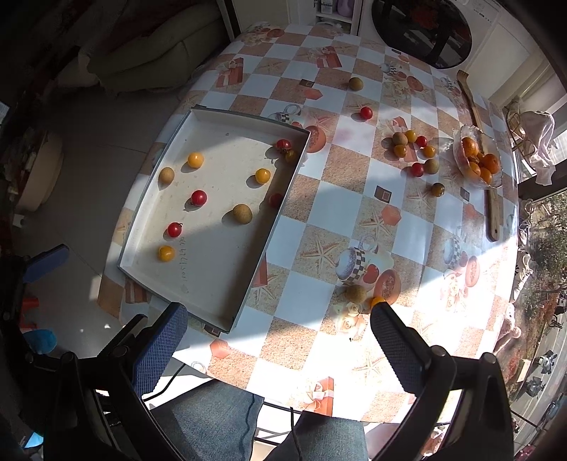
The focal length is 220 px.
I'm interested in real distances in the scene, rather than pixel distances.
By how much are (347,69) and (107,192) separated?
1.331 metres

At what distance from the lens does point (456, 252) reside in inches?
10.33

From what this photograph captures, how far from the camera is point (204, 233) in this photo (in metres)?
0.298

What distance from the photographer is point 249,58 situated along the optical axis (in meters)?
0.343

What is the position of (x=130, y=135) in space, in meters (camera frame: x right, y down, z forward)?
(-0.926, -0.667, 1.016)

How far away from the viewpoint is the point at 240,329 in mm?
283

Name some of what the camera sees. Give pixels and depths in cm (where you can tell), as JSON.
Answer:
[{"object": "lone longan", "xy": [355, 83], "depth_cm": 29.4}, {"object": "yellow tomato", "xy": [377, 301]}, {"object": "tray", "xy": [248, 280]}, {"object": "long wooden stick", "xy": [490, 212]}]

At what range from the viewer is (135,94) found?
3.510 ft

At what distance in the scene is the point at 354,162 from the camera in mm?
296

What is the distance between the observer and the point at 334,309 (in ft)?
0.900

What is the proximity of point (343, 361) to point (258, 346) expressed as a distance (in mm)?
121

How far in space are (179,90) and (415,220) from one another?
1443mm

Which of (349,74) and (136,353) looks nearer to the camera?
(136,353)

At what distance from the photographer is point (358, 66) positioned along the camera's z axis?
32.1cm

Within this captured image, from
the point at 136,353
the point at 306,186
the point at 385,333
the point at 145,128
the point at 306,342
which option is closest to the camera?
the point at 136,353

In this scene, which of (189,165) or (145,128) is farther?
(145,128)

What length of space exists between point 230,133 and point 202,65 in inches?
42.65

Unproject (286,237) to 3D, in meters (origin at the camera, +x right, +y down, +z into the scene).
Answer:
(0.011, -0.007, 0.292)
